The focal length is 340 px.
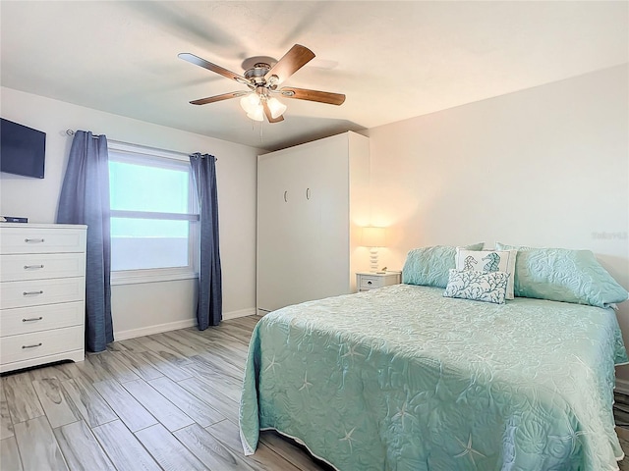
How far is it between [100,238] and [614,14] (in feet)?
13.8

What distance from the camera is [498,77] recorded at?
2.62 metres

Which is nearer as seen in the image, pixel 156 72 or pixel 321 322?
pixel 321 322

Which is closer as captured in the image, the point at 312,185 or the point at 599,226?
the point at 599,226

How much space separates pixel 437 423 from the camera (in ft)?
3.80

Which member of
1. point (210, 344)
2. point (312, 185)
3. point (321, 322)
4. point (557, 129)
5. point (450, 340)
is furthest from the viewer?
point (312, 185)

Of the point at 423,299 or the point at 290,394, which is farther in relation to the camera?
the point at 423,299

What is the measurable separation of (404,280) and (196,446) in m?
2.05

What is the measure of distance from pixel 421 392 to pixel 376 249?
2605 mm

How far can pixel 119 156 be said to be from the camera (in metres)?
3.57

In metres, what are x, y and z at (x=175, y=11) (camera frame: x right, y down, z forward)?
(-0.78, -1.25, 1.87)

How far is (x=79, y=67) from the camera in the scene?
2500 mm

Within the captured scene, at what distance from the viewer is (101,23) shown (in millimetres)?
1982

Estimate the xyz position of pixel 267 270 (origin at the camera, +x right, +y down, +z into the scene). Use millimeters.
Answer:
(-638, 477, 4578)

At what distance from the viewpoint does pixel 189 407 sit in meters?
2.13

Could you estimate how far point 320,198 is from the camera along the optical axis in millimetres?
3932

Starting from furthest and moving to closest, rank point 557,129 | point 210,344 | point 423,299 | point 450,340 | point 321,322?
point 210,344 > point 557,129 > point 423,299 > point 321,322 > point 450,340

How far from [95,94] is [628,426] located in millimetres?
4589

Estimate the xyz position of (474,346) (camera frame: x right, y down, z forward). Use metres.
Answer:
(0.62, 0.44, 1.31)

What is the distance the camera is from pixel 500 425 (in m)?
1.02

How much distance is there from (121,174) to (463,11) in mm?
3431

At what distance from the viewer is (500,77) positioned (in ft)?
8.59

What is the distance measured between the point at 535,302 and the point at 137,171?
12.9 feet
